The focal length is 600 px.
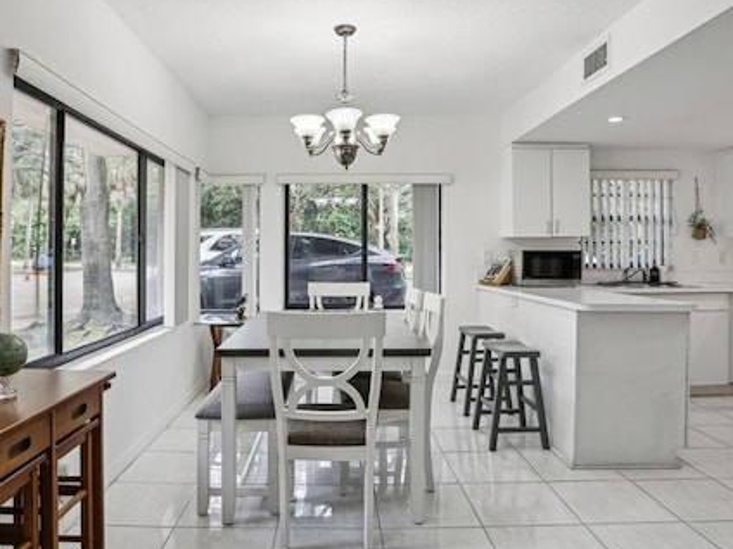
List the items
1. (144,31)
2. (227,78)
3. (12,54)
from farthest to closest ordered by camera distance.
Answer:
(227,78), (144,31), (12,54)

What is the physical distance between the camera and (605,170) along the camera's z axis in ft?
19.3

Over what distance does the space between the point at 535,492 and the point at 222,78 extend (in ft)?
11.4

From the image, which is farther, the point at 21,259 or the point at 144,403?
the point at 144,403

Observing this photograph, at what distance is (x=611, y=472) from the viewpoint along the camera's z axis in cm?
357

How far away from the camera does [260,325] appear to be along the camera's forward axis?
11.9 ft

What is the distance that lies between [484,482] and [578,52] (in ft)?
8.90

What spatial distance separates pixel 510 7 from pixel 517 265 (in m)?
3.06

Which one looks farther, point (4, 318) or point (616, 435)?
point (616, 435)

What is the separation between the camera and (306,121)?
3.36 metres

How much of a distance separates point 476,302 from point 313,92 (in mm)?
2514

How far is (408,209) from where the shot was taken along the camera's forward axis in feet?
19.4

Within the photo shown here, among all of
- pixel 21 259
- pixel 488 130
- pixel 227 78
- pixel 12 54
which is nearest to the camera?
pixel 12 54

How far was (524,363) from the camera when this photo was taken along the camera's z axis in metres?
4.67

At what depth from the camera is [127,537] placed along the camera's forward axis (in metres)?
2.62

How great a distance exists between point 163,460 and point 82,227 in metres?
1.46

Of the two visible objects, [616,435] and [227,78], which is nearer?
[616,435]

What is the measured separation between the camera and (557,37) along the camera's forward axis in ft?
11.9

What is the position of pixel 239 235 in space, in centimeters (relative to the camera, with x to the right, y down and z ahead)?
(-125, -38, 581)

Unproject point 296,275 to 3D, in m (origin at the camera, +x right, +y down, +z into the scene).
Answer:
(-0.70, 0.00, 5.89)

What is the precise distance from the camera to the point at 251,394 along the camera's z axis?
9.73 ft

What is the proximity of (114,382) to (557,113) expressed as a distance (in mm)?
3437

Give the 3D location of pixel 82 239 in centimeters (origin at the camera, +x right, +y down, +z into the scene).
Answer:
(-153, -19, 314)
